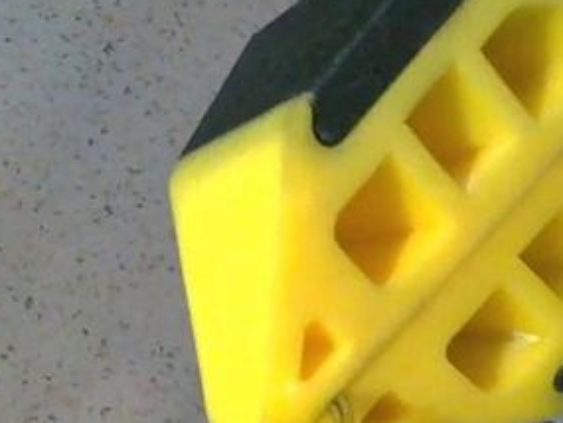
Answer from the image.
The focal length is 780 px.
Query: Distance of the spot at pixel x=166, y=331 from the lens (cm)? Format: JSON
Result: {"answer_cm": 26.2}
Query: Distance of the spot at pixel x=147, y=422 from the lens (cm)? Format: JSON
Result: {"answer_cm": 24.3}
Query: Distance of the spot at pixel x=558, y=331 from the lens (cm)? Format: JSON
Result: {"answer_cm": 8.8}
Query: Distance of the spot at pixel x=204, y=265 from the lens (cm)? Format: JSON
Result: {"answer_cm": 9.0}
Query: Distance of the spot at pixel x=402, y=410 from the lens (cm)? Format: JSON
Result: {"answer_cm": 8.6}
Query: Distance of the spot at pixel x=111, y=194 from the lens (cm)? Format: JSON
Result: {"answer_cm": 27.2}
